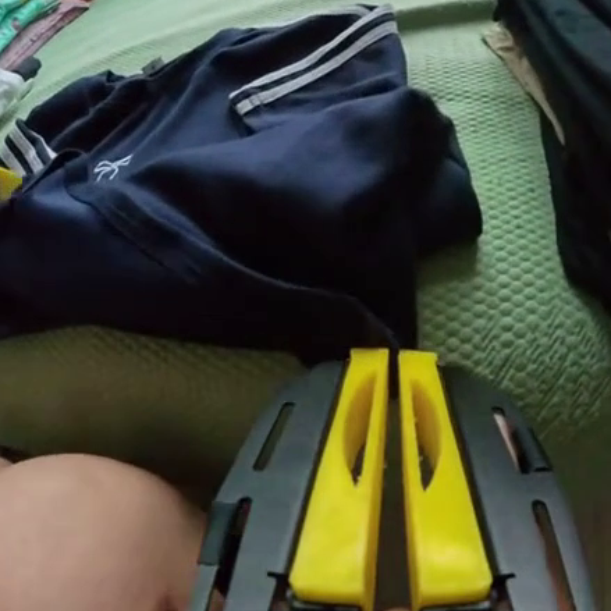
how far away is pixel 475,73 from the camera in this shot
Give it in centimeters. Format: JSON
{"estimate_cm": 26.0}
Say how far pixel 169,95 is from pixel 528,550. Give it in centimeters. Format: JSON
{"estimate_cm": 36.3}
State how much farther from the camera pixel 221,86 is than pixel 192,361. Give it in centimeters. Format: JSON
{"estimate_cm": 10.1}
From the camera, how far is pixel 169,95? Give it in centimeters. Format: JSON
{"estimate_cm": 29.8}
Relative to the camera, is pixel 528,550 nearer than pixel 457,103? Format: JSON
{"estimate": true}
